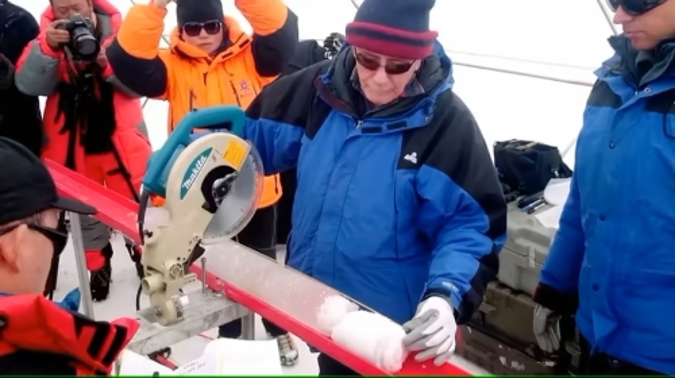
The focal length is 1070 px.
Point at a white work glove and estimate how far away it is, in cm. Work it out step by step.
Location: (432, 331)
Endpoints: (427, 359), (436, 296)
Size in the image = sqrt((436 - 427)^2 + (359 - 296)^2) = 64 px
Real size ≈ 14.3 cm
Depth = focal length * real size / size in the image = 1070 * 14.3 / 64 = 239.1 cm
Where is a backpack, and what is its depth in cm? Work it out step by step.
Location: (528, 166)
Endpoints: (494, 162), (571, 170)
Size in the image = sqrt((571 - 494)^2 + (170 - 162)^2) = 77 px
Real size ≈ 28.0 cm
Depth = focal length * real size / size in the image = 1070 * 28.0 / 77 = 389.1 cm
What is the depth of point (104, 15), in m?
4.122
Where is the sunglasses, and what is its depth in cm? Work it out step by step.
Location: (386, 66)
Endpoints: (355, 57), (409, 69)
Size in the image = sqrt((409 - 355)^2 + (69 - 57)^2) = 55 px
Real size ≈ 13.8 cm
Depth = focal length * real size / size in the image = 1070 * 13.8 / 55 = 268.5 cm
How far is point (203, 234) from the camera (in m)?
2.523
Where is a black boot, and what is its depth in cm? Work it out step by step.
Location: (101, 277)
Endpoints: (96, 301), (110, 243)
Size in the image = sqrt((110 - 96)^2 + (301 - 243)^2) = 60 px
Real size ≈ 24.9 cm
Depth = focal length * real size / size in the image = 1070 * 24.9 / 60 = 444.1 cm
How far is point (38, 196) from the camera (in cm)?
235.6
